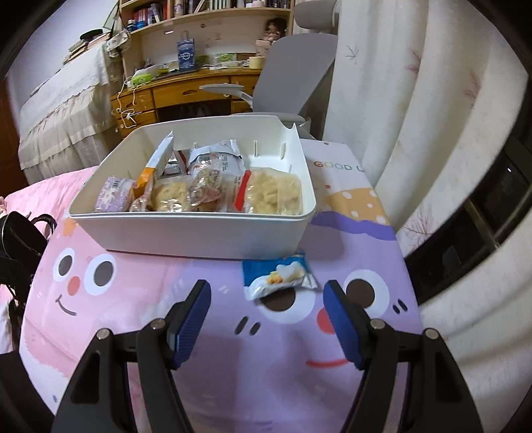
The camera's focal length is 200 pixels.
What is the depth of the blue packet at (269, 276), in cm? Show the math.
True size ~ 7.2 cm
Endpoints: (244, 280), (310, 272)
Size in pixels = sqrt((310 - 244)**2 + (280 - 272)**2) = 66 px
Distance = focal length * true size / size in pixels = 200 * 7.2 / 66 = 21.8 cm
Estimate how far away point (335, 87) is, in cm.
44.1
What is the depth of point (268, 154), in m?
0.38
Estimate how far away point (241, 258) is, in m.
0.24
